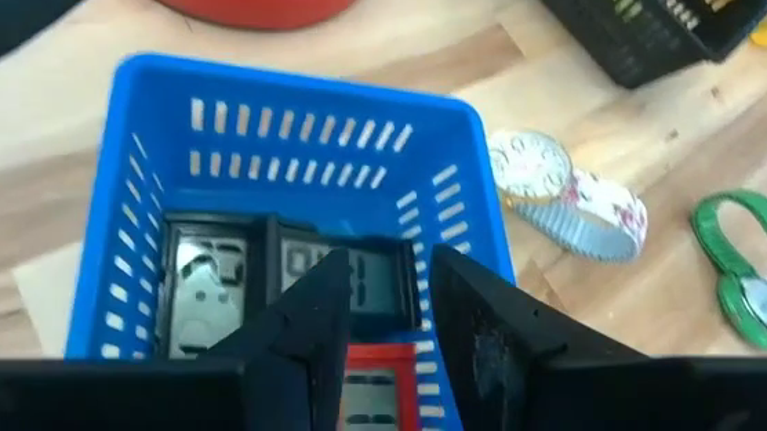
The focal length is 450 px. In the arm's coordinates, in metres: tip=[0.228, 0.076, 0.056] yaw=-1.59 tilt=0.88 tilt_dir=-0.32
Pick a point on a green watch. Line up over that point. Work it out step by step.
Green watch: pixel (756, 311)
Going straight down, the gripper lands at: (320, 317)
Gap right in the picture ≈ 0.229 m
Gap up in the picture ≈ 0.014 m
Picture right, in the arm's axes = (cos(yaw), sin(yaw)) = (cos(-1.59), sin(-1.59)) = (-0.019, -1.000)
Picture up, in the arm's axes = (-sin(yaw), cos(yaw)) = (1.000, -0.019)
Move = gap right * picture right + gap up * picture up = 0.229 * (-0.019, -1.000) + 0.014 * (1.000, -0.019) = (0.010, -0.229) m
Target = tip + move = (0.228, 0.076) + (0.010, -0.229) = (0.238, -0.153) m
Distance to move = sqrt(0.010^2 + (-0.229)^2) = 0.229 m
Lined up before moving (within 0.02 m)? 0.229 >= 0.02, so no
